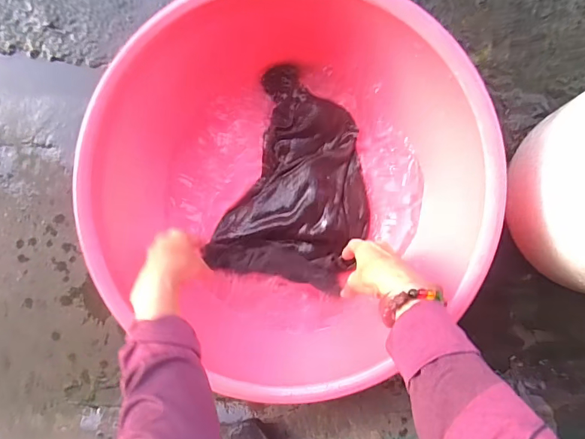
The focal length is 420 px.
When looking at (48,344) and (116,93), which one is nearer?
(116,93)

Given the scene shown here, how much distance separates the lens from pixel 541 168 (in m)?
0.501

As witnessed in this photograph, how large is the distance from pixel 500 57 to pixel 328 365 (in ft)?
1.624

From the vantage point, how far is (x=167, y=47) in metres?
0.519

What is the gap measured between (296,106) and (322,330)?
0.318m

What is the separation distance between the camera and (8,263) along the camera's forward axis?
0.648 meters

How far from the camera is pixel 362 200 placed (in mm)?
612

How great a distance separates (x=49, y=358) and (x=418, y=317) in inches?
22.84

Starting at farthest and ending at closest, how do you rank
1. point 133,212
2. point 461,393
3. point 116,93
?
point 133,212, point 116,93, point 461,393

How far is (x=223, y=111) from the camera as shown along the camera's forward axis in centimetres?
61.4

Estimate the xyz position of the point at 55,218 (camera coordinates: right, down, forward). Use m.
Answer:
(-0.373, 0.001, 0.652)

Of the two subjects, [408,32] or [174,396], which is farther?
[408,32]

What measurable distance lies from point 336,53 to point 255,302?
0.352 metres

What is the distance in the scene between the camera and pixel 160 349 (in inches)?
14.15

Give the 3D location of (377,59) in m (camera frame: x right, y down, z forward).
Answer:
(0.104, -0.195, 0.556)

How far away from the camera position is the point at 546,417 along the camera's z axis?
0.549 metres

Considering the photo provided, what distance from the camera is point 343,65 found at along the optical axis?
1.930 ft

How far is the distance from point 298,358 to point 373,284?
233 millimetres

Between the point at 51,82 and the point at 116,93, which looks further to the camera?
the point at 51,82

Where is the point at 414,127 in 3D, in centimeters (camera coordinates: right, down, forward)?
(15.8, -11.7, 58.0)

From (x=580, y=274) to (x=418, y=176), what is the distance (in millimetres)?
223

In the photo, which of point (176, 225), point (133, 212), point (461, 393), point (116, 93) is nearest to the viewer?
point (461, 393)

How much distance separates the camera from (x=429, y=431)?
0.329 meters
